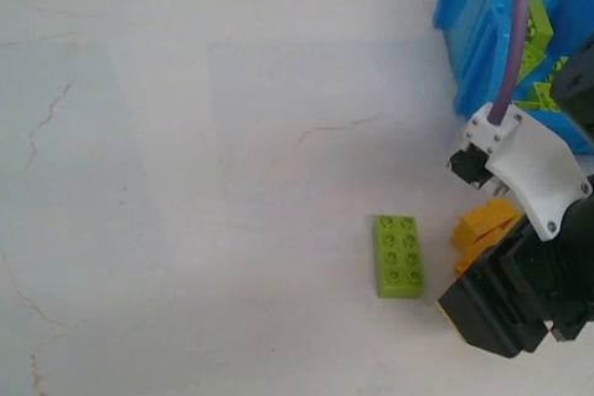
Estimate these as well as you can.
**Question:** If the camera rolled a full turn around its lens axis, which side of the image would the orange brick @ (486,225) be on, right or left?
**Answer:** Right

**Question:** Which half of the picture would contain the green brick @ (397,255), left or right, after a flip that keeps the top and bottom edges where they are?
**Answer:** Left

